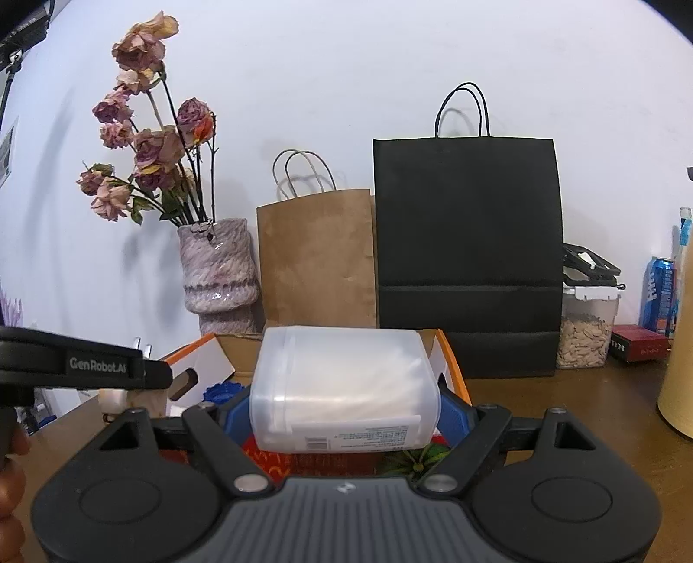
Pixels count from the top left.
Q: What's the depth to the translucent plastic container at (347, 386)? (in cm)
A: It's about 12.4 centimeters away.
Q: How far into the scene is point (266, 110), counting from the camera? (in cm)
A: Around 50.0 centimeters.
Q: Ranking point (325, 44) and point (211, 150) by distance from the camera, which comes out farther?
A: Point (211, 150) is the farther one.
Q: What depth would a depth sensor at the camera report for point (93, 423)? (in cm)
A: 31.4 centimeters or so.
Q: Give me the depth of point (430, 95). (in cm)
A: Its depth is about 42.9 centimeters.
